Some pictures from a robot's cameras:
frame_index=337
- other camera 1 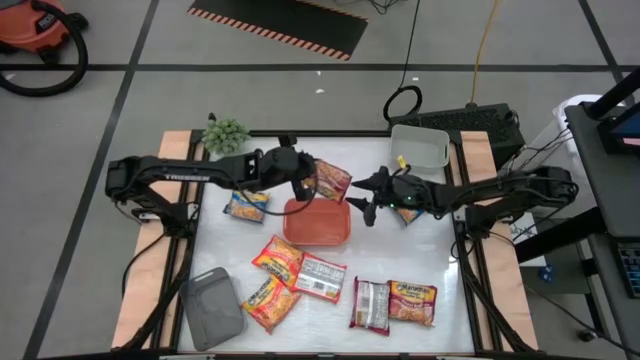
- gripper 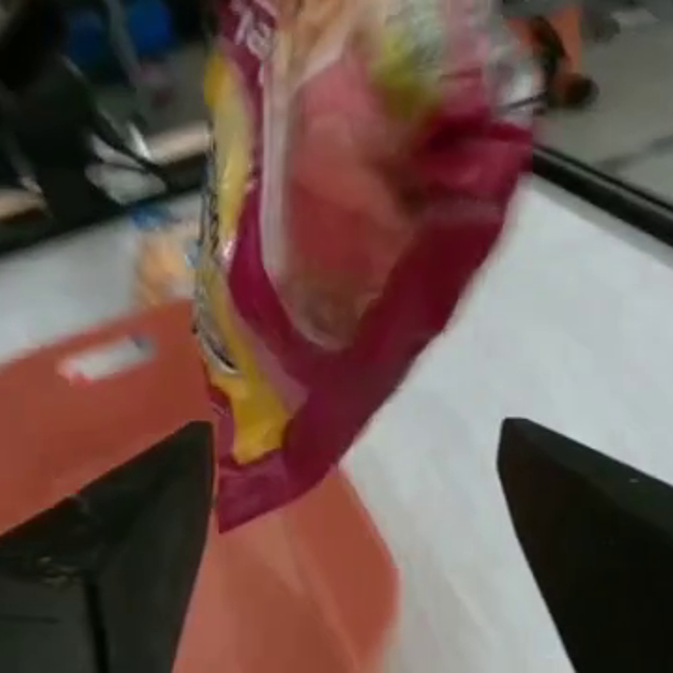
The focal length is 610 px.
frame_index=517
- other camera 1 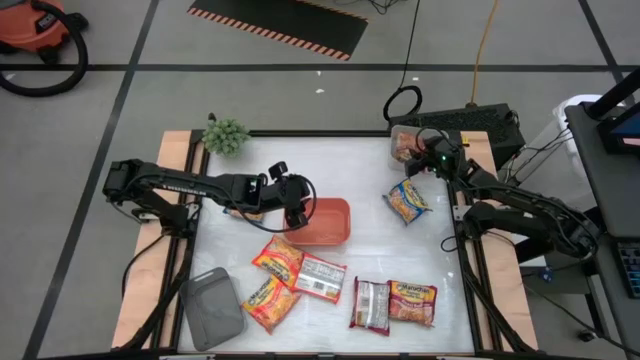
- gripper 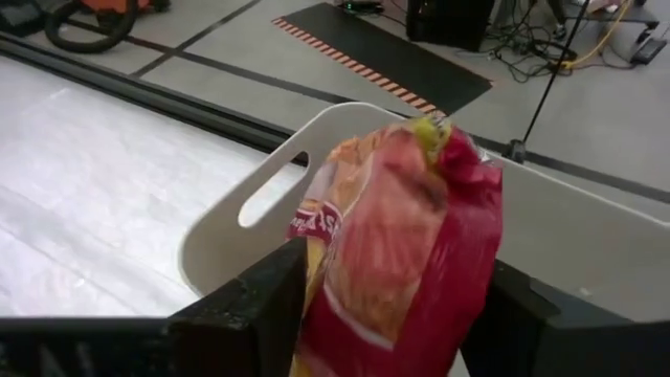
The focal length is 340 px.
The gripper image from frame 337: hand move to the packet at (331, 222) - left 0.6 cm / up 4.2 cm / back 1.8 cm
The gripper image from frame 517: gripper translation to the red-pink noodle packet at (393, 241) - right 0.2 cm / up 1.9 cm / back 3.0 cm
